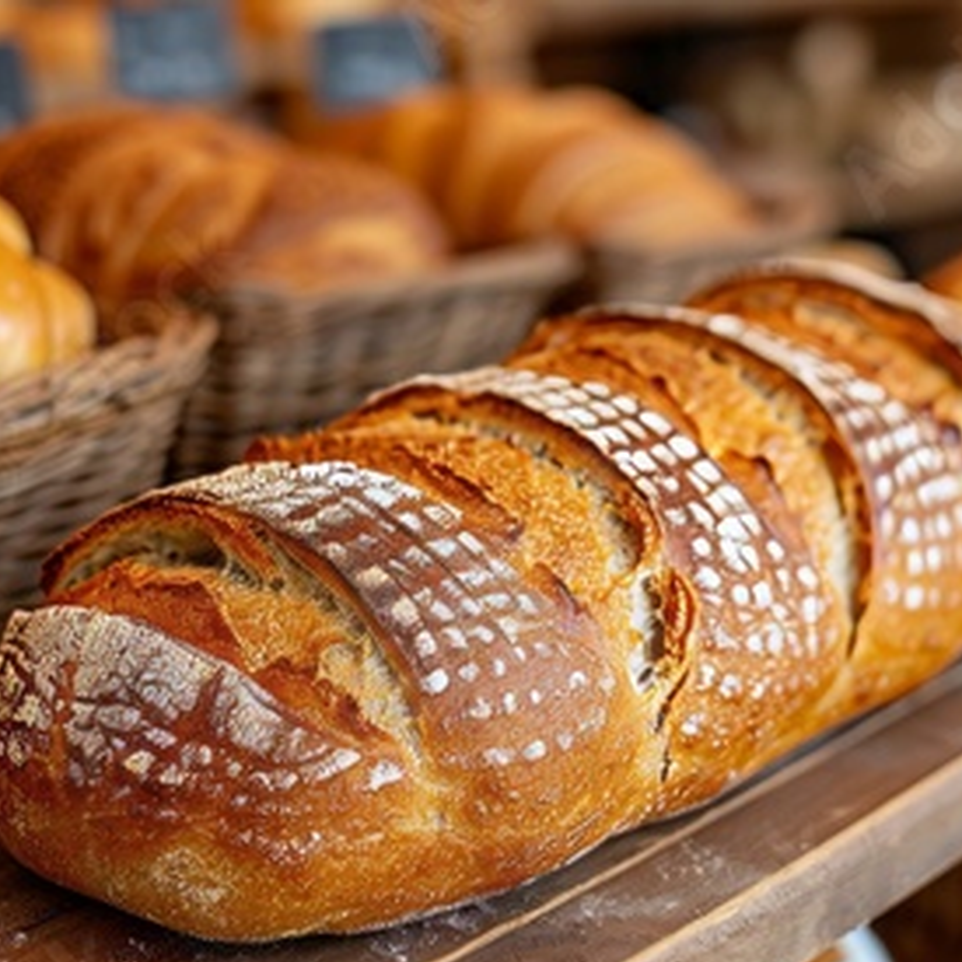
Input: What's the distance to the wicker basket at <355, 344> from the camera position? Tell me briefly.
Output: Relative to the camera, the wicker basket at <355, 344> sits at a depth of 1086 mm.
